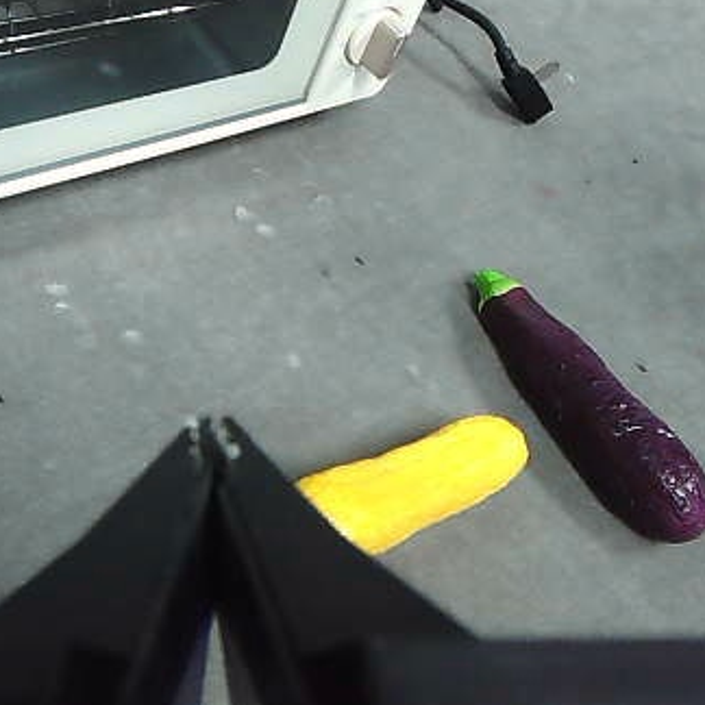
**Question:** Determine whether the dark purple vegetable is narrower than 2.4 cm.
[A] No
[B] Yes
**Answer:** A

**Question:** Next: overall length of the dark purple vegetable.
[A] 5.0 cm
[B] 14.8 cm
[C] 8.6 cm
[D] 25.4 cm
**Answer:** B

